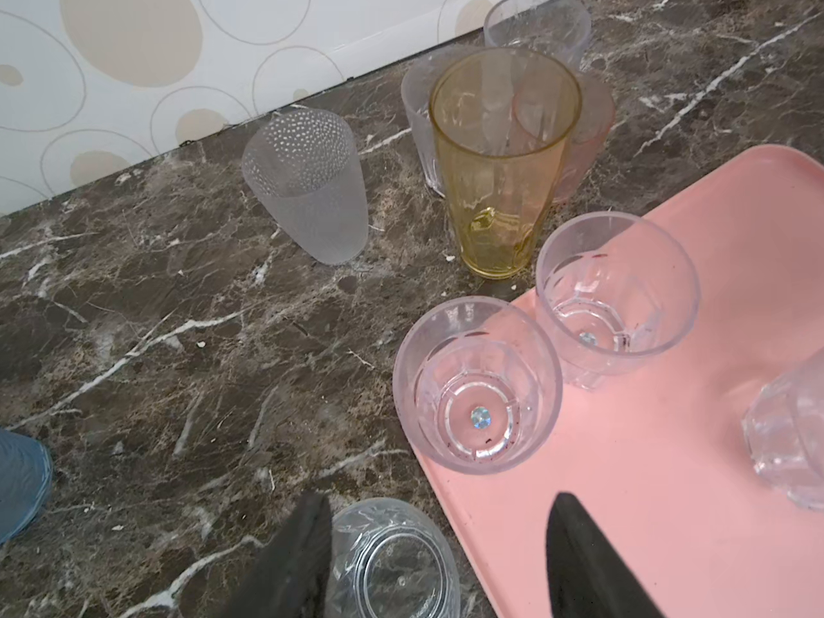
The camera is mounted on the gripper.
**Question:** Which way across the photo must the frosted whitish dimpled tumbler at pixel (302, 162) be dragged so that it reaches the tall amber-yellow translucent tumbler at pixel (495, 191)? Answer right or left. Format: JSON
**Answer:** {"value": "right"}

**Question:** Please indicate whether the robot's gripper is to the left or right of the salmon-pink rectangular tray at pixel (770, 580) in the image. Format: JSON
**Answer:** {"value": "left"}

**Question:** Would advancing the gripper 3.5cm along its pointing direction carry the fingertips beyond the point level with the salmon-pink rectangular tray at pixel (770, 580)? Format: JSON
**Answer:** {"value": false}

**Question:** Is the gripper's fingertip position past the tall amber-yellow translucent tumbler at pixel (495, 191) after moving 40cm forward? Format: JSON
**Answer:** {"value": true}

